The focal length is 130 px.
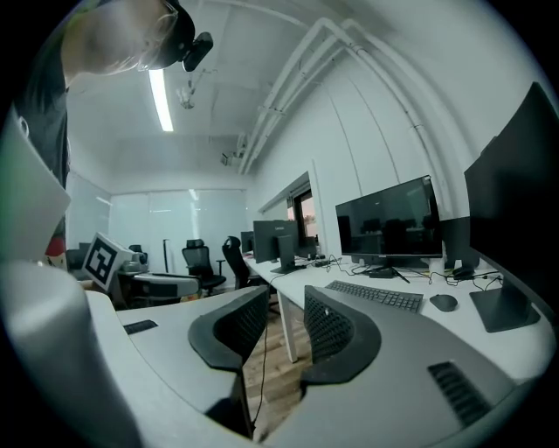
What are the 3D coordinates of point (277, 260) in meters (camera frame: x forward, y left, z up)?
(1.555, 0.093, -0.456)

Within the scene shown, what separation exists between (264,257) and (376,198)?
0.864m

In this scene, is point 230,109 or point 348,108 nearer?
point 348,108

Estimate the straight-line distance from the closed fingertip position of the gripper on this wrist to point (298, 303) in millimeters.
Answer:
530

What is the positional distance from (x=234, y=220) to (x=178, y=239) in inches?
55.56

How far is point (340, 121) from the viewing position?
1.030 metres

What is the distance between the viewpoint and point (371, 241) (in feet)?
2.244

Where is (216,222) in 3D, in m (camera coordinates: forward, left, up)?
(2.967, 1.666, -0.001)

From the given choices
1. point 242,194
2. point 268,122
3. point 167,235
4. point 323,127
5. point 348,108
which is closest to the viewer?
point 348,108

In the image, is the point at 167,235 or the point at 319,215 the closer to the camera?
the point at 319,215

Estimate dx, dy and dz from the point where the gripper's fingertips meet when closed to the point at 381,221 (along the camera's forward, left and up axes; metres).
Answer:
(0.518, -0.532, 0.058)

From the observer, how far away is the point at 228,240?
1678 millimetres

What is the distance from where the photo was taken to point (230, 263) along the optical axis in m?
1.445

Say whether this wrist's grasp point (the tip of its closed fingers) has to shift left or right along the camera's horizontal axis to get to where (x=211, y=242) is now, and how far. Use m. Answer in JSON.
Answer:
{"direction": "left", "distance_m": 1.717}

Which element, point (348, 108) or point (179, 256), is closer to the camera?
point (348, 108)

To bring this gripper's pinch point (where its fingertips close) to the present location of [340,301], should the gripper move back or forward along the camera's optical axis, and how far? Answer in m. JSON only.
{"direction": "back", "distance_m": 0.031}

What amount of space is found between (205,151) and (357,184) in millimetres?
3801

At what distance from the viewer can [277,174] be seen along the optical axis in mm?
2293

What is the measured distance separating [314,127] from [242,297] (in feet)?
5.805

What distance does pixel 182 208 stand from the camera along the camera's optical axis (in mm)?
2656

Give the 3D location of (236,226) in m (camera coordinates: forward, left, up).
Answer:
(3.171, 1.220, -0.089)

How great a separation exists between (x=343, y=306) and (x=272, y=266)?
1.322 meters

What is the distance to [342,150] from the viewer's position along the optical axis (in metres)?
1.063

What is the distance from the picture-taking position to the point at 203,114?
2081mm

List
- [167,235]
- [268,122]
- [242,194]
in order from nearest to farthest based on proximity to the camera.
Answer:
[268,122]
[167,235]
[242,194]

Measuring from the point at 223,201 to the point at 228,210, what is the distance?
0.864 feet

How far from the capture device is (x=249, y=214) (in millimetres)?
3330
